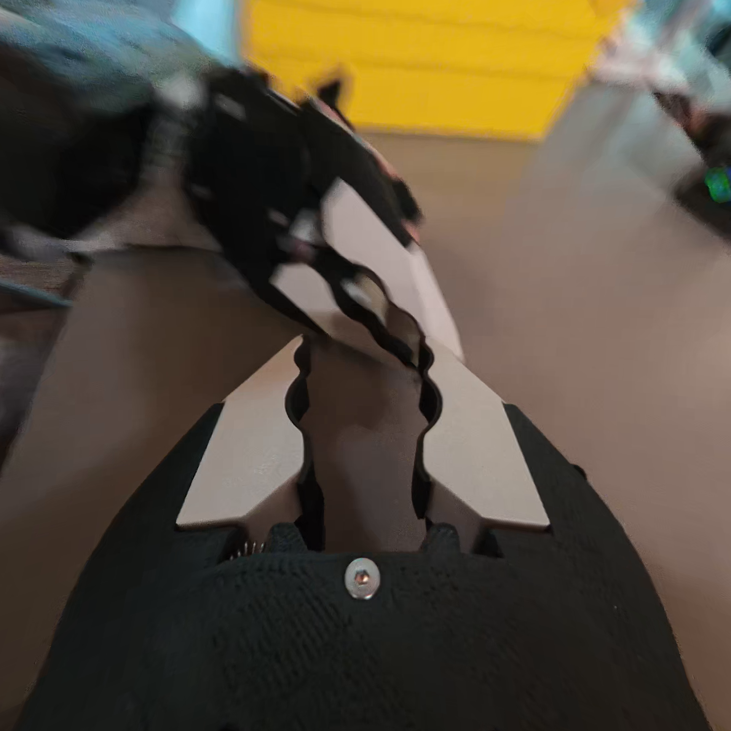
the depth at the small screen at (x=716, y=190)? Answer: 27.9 cm.
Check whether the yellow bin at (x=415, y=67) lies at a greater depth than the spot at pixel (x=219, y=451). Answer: Yes.
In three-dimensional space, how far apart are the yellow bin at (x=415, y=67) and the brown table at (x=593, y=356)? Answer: 26.7 cm.
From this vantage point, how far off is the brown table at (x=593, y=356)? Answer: 21.4 cm.
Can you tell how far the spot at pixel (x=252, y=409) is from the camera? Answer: 9.1 cm.
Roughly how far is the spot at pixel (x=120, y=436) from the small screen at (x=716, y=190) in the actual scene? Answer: 50.0 cm.
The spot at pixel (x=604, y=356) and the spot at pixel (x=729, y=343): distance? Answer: 11.1 cm.
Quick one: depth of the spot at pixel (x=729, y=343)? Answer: 23.3 cm.
